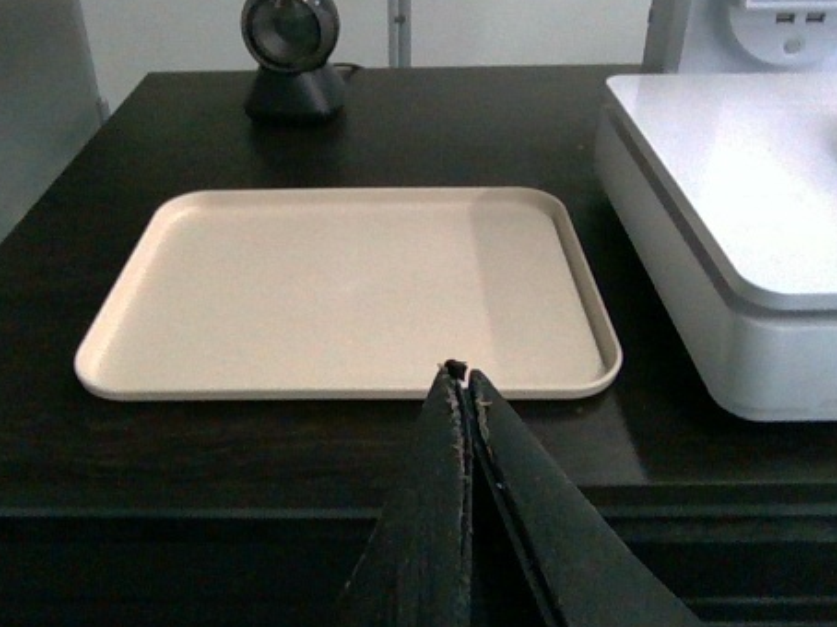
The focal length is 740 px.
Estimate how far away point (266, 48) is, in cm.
70.4
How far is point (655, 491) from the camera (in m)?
0.348
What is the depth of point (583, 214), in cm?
55.7
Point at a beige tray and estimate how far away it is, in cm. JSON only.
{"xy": [297, 292], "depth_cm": 48.4}
